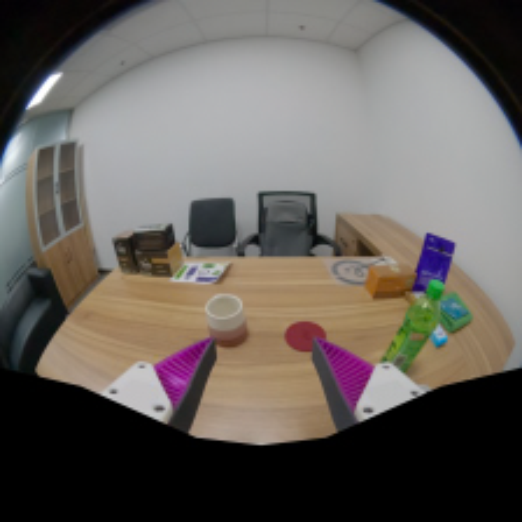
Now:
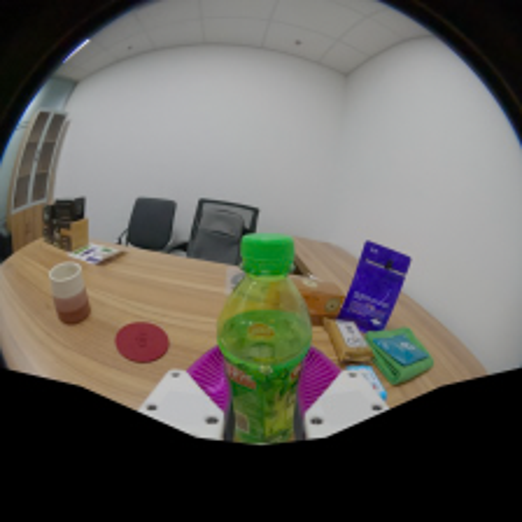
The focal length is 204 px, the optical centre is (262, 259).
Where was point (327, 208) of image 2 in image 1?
[371, 181]
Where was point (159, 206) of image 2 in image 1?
[217, 205]
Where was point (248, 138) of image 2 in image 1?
[285, 126]
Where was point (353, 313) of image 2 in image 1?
[421, 285]
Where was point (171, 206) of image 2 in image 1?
[229, 203]
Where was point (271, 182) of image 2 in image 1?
[317, 164]
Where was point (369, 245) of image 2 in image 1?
[428, 236]
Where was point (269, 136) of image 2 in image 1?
[304, 121]
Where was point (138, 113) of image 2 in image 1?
[164, 120]
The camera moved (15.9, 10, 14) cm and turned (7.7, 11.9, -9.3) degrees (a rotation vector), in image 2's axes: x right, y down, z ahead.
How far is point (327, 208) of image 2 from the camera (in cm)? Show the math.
Same point in image 1: (371, 181)
Lens distortion: too large to triangulate
Depth by eye ≈ 168.5 cm
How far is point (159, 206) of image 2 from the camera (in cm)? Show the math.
Same point in image 1: (217, 205)
Lens distortion: too large to triangulate
Depth by eye ≈ 131.3 cm
